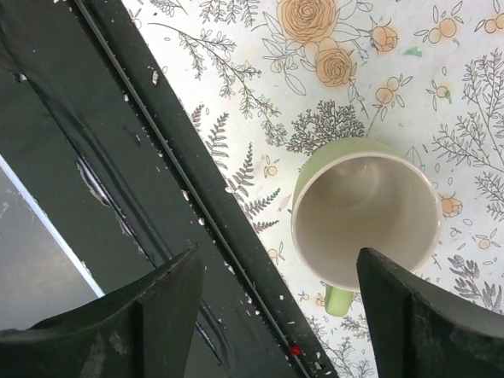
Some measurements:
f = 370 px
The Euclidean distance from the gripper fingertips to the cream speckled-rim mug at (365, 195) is 16 centimeters.
